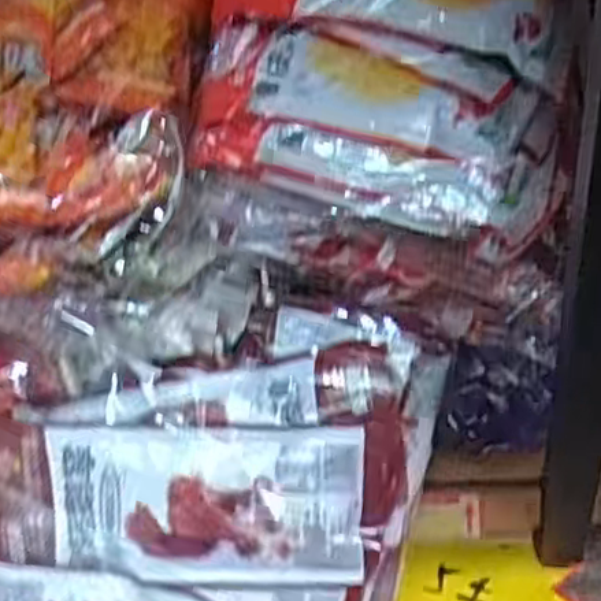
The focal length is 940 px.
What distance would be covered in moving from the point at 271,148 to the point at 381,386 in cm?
14.5

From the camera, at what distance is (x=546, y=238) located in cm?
54.8

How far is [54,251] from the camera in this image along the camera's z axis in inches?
21.68

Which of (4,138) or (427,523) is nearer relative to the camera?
(4,138)

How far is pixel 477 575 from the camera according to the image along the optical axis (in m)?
0.67

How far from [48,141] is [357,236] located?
186 mm

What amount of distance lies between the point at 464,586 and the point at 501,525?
0.09m

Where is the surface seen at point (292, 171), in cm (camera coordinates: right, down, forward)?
(-0.4, -7.1, 53.4)

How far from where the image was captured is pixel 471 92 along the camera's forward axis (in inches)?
20.64

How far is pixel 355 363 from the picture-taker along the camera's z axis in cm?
52.8

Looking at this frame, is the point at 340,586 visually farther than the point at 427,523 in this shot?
No

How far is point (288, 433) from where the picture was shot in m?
0.51

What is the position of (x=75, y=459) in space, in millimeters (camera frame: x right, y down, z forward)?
(-122, 88, 520)

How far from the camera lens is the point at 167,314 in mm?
576

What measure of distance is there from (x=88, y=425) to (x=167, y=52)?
22.0cm

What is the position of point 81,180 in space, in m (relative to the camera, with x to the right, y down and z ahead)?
(-0.124, -0.068, 0.558)

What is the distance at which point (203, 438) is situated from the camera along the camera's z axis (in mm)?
509

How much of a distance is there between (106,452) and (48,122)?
19.6cm

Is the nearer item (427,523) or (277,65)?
(277,65)

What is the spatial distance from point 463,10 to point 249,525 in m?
0.31

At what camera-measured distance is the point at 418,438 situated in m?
0.53
